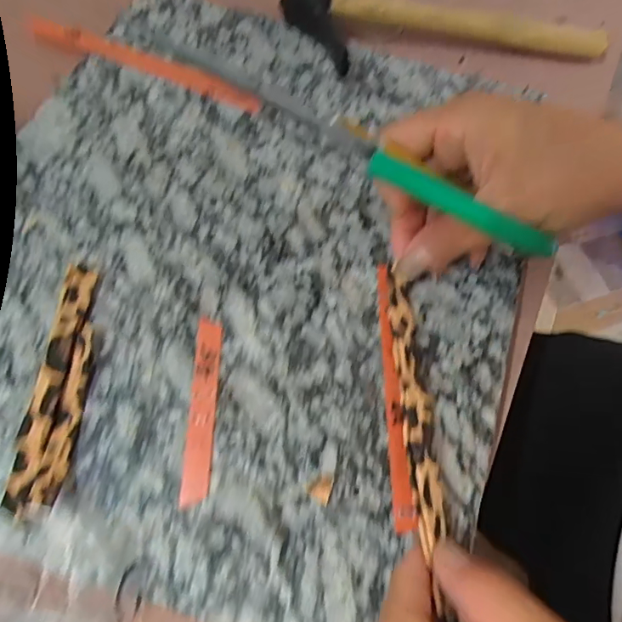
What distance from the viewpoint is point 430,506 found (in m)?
0.198

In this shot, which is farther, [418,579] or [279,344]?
[279,344]

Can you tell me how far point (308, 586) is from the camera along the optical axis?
0.647 feet

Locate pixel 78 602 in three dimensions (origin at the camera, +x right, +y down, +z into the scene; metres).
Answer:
(-0.089, 0.112, 0.186)

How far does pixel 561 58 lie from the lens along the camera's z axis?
366 mm

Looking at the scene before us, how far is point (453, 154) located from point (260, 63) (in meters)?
0.175

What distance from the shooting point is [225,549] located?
201 mm

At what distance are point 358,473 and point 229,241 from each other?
138mm

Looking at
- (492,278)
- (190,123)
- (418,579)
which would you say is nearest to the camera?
(418,579)

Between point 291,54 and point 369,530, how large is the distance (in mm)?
302

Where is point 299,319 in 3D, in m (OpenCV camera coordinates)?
(-0.006, 0.005, 0.248)

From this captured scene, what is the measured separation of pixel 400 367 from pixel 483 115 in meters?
0.117

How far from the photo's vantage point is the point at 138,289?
0.819ft

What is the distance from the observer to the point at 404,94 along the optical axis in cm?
32.4

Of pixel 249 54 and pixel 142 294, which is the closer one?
pixel 142 294

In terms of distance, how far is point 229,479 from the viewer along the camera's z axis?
213 mm

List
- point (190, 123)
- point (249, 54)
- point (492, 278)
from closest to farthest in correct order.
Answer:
point (492, 278), point (190, 123), point (249, 54)

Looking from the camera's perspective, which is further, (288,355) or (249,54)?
(249,54)

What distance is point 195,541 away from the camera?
0.201m

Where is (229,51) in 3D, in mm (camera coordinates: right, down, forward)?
(-56, -178, 332)

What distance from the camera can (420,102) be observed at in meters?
0.320

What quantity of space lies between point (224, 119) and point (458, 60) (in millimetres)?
187

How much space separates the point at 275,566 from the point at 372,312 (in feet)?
0.417
